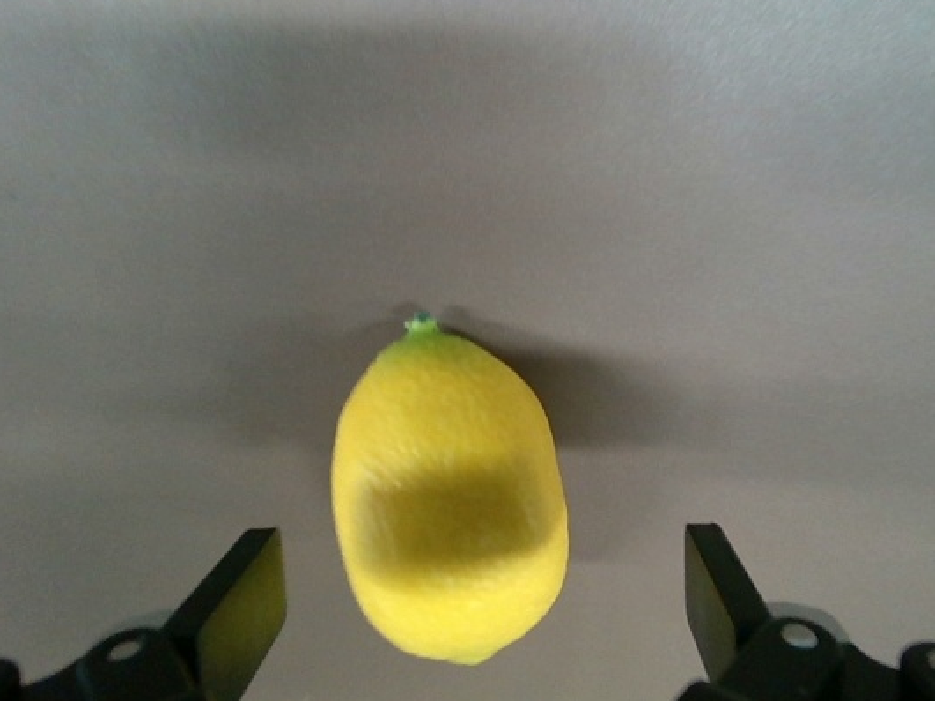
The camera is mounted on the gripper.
Operator: gripper aperture needed for the lemon at (446, 481)? In cm, please.
Robot: about 6.0 centimetres
Operator: Quick question, how long is the lemon at (446, 481)? In cm, please.
Robot: about 9.5 centimetres
Operator: Please tell me the depth of the lemon at (446, 481) as seen from the camera. In cm, please.
Robot: about 16.9 centimetres
